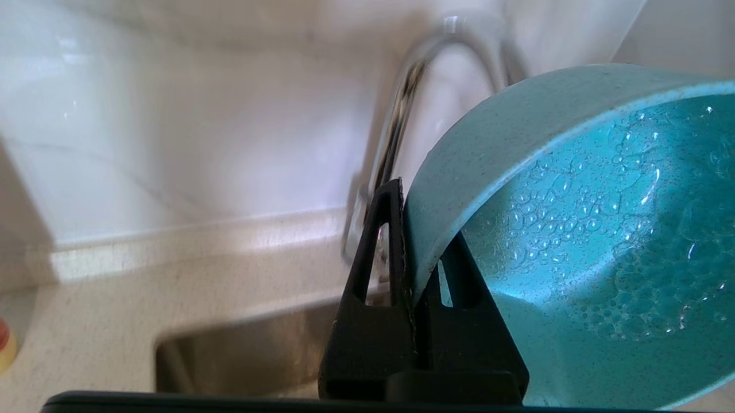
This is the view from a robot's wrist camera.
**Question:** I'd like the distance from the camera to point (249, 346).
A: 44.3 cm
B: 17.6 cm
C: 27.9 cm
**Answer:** A: 44.3 cm

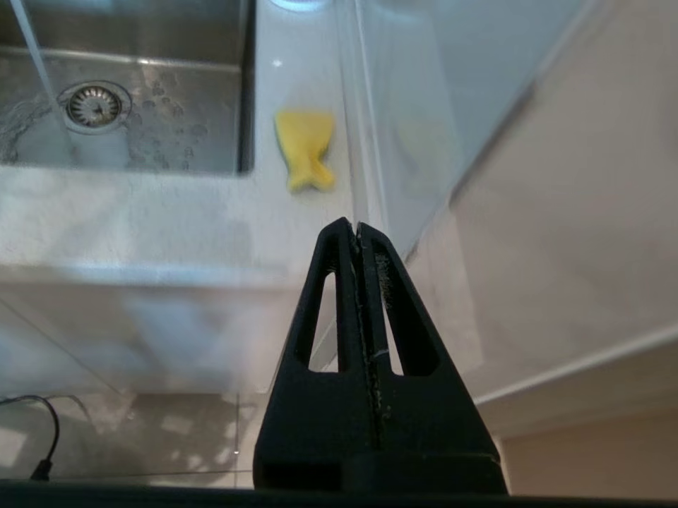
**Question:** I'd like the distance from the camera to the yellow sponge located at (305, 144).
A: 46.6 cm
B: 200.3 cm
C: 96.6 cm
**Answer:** A: 46.6 cm

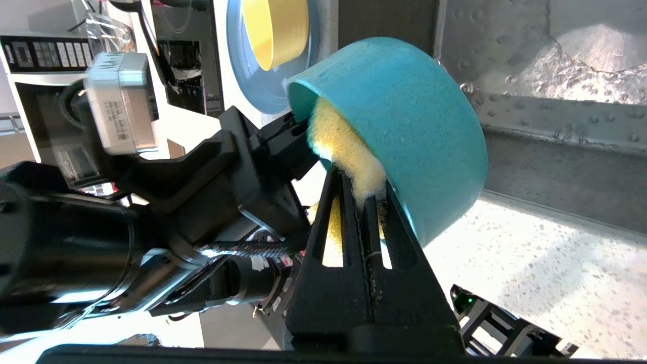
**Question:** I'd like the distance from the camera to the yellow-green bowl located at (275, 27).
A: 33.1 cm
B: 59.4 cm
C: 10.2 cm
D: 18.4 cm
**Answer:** A: 33.1 cm

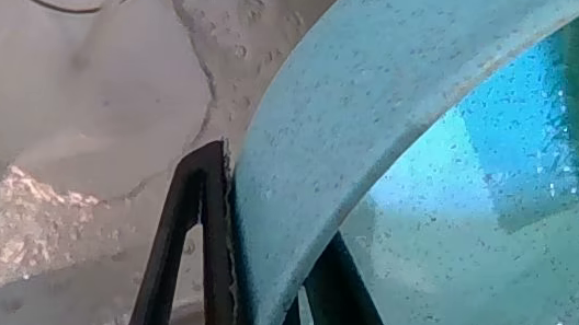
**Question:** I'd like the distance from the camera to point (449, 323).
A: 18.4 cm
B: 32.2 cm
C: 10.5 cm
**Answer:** A: 18.4 cm

